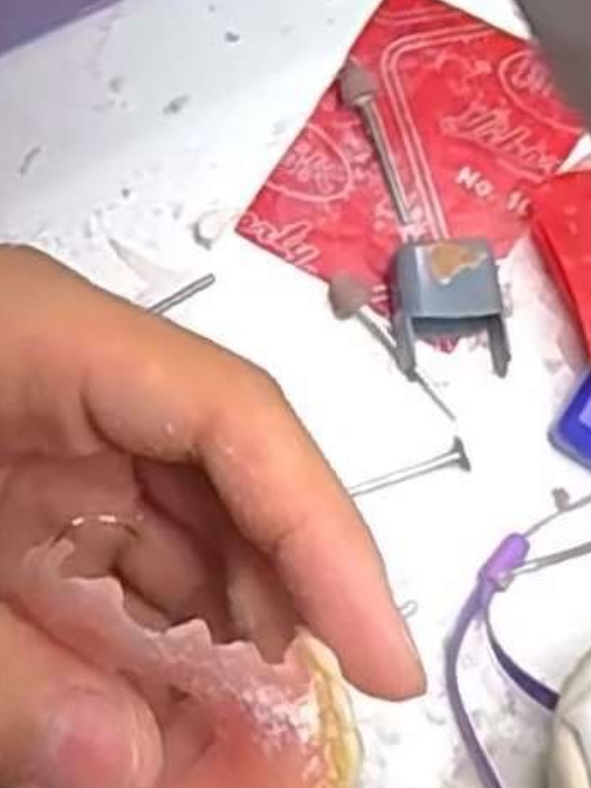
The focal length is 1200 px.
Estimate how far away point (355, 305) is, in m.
0.272
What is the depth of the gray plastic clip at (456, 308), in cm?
27.3
